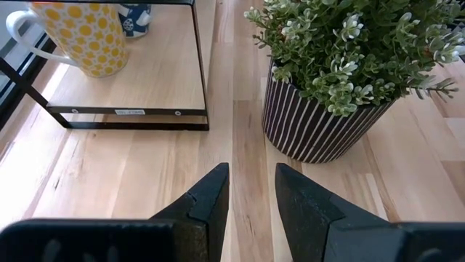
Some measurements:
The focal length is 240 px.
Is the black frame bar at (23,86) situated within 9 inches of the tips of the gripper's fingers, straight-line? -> Nope
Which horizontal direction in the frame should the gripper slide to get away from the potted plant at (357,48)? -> Left
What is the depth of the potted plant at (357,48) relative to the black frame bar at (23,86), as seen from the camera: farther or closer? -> Closer
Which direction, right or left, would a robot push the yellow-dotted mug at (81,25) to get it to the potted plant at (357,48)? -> Right
